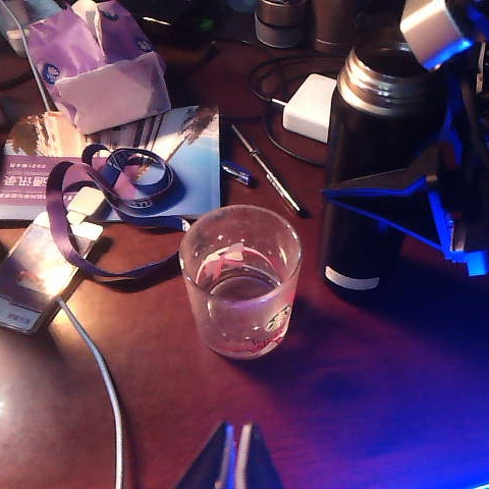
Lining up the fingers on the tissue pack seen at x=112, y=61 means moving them 15.1 cm left and 2.0 cm up.
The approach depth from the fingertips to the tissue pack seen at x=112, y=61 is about 38.9 cm.
